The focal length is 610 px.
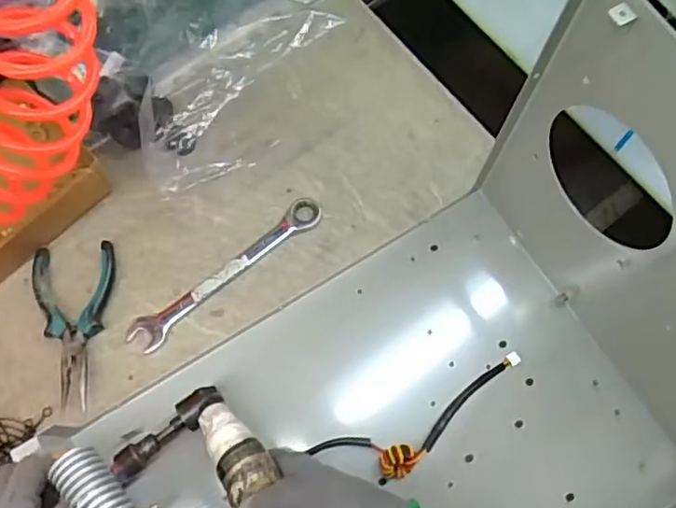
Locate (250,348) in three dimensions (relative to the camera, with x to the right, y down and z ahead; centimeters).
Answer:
(-8.0, 8.7, 55.4)

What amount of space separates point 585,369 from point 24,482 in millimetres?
460

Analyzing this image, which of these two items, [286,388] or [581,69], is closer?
[581,69]

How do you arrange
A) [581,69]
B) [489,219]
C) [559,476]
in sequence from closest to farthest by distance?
1. [581,69]
2. [559,476]
3. [489,219]

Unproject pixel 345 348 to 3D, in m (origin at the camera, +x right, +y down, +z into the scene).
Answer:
(0.007, 0.088, 0.564)

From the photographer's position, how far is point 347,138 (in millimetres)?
640

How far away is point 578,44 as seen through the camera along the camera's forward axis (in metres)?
0.369

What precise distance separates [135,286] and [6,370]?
0.454 ft

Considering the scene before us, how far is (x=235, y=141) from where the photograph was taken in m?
0.636

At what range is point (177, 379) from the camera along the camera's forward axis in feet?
1.773

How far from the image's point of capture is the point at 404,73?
66.5 cm

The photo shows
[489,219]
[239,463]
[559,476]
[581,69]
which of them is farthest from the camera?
[489,219]

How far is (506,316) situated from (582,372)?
0.083 metres

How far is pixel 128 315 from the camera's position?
585 millimetres

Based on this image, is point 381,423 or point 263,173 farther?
point 263,173

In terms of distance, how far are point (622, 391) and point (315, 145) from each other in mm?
377

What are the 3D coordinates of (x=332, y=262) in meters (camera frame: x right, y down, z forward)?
(-0.006, 0.009, 0.602)

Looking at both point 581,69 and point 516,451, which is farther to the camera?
point 516,451

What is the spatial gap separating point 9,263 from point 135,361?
0.512ft

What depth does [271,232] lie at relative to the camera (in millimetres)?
604

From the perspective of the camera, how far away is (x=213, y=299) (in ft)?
1.922

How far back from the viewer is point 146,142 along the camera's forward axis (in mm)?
548

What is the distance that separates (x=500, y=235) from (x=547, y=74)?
20.5cm
